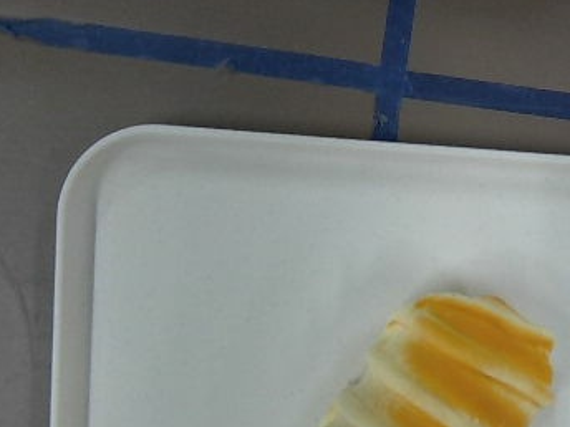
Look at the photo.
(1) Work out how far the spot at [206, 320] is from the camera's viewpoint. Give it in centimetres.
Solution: The depth is 29 cm.
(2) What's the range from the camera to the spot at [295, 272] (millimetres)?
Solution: Its depth is about 293 mm.
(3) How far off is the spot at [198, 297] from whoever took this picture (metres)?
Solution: Around 0.29 m.
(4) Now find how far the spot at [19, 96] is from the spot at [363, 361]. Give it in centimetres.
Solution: Around 16 cm.
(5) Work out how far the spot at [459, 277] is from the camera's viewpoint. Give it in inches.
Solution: Depth: 11 in.
